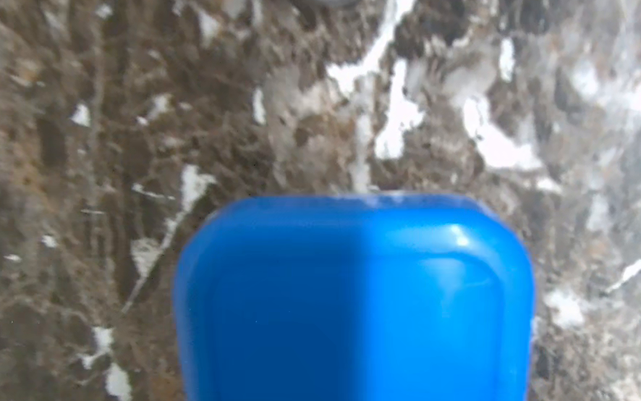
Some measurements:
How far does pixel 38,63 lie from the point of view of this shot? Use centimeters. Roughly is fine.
13 centimeters.

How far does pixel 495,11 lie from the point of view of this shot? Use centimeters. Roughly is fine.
10 centimeters.

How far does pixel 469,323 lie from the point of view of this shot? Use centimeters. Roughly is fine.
6 centimeters.

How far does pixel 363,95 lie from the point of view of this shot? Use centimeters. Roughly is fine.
11 centimeters.

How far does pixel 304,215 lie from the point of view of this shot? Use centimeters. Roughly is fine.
6 centimeters.

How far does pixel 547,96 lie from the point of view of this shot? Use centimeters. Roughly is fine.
10 centimeters.

